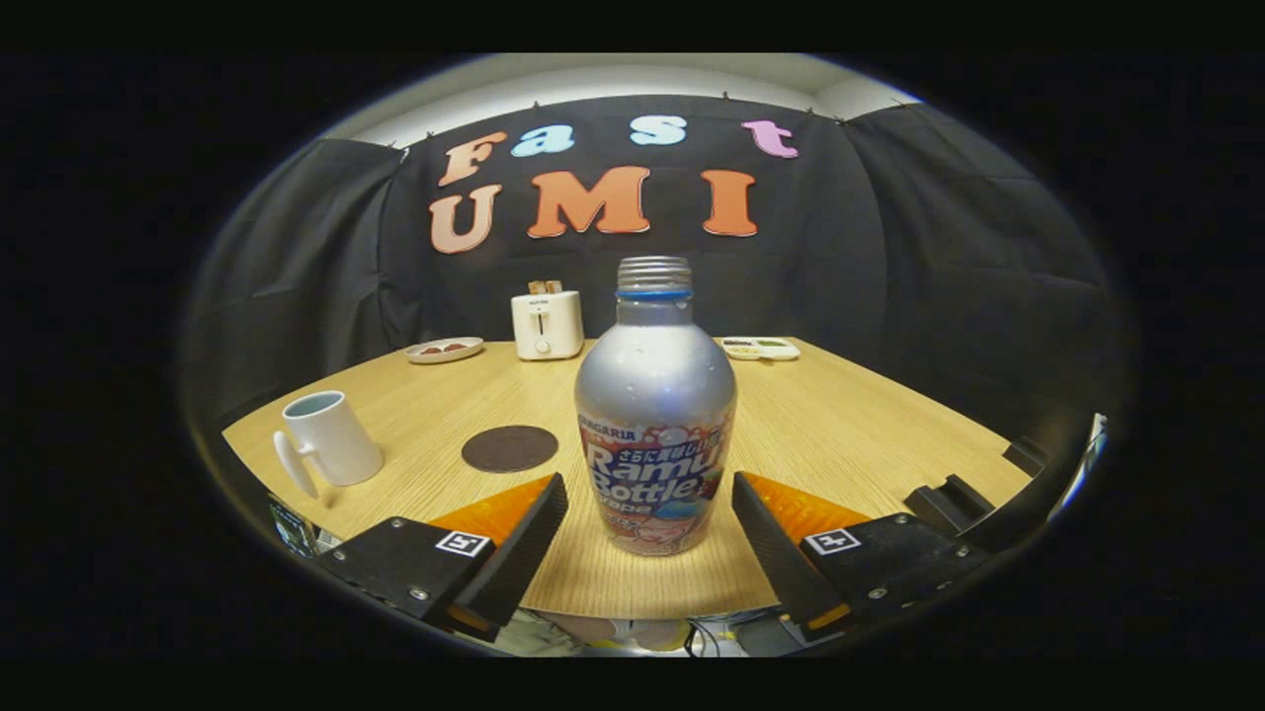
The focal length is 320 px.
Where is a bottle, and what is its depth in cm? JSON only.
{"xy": [654, 394], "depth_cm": 10.6}
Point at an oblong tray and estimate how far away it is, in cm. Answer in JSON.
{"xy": [759, 348], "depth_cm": 59.5}
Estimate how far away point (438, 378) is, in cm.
49.4
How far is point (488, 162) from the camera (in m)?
0.65
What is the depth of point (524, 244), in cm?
74.3
